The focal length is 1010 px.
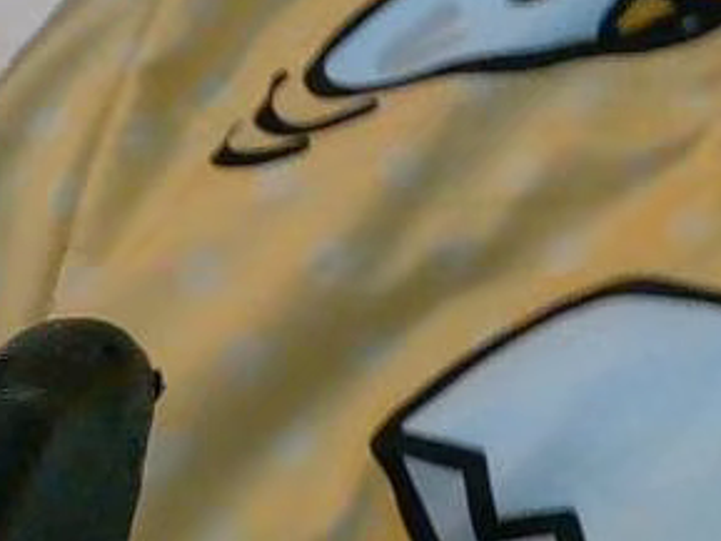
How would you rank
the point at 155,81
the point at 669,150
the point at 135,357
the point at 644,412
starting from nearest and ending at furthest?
the point at 135,357 < the point at 644,412 < the point at 669,150 < the point at 155,81

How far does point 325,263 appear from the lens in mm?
244

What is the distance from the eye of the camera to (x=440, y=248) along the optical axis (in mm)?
241

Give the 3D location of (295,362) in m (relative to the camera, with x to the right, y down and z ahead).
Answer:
(-0.015, 0.022, 0.235)

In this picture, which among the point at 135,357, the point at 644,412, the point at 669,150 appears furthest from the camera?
the point at 669,150

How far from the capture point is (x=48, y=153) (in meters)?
0.283

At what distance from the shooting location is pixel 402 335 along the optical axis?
23.4 centimetres

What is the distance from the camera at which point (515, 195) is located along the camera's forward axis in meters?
0.245

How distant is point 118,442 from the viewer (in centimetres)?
9.2

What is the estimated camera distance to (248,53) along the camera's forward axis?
29.3cm

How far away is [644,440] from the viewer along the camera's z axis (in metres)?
0.210

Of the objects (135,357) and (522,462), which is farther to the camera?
(522,462)

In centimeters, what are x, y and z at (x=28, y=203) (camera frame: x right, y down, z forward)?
(-8.9, -1.8, 27.5)

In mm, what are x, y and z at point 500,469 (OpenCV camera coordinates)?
(30, 43, 216)

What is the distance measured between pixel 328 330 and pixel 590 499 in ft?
0.233

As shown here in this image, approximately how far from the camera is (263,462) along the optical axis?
0.749 feet

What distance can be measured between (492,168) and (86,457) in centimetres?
18.1

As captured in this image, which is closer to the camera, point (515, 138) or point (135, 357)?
point (135, 357)

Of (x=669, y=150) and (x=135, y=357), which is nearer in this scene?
(x=135, y=357)

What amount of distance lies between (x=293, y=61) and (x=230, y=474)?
4.77 inches

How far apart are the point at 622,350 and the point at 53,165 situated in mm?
161

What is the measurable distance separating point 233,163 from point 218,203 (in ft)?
0.043

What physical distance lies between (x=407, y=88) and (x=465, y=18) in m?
0.031
